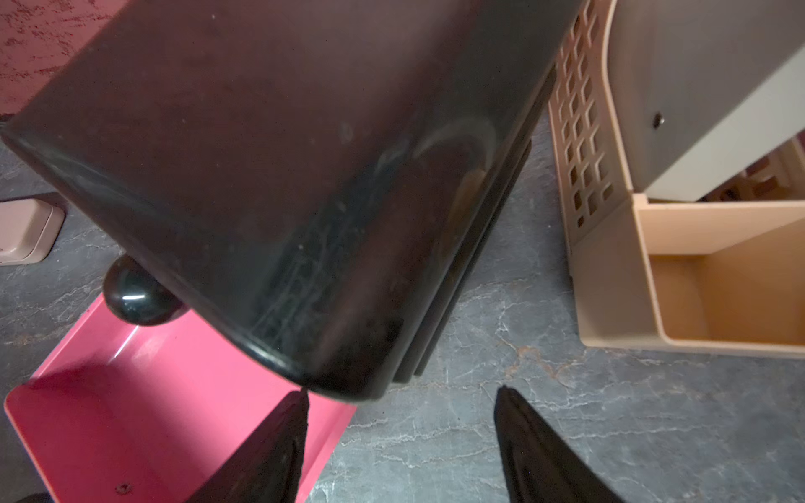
the black knob near (141, 301) offset above or below gripper aim (wrist camera): Up 2.4 centimeters
the black knob near (141, 301) z-depth: 10.5 centimeters
lateral correction for the black knob near (141, 301): Left 9.6 centimeters
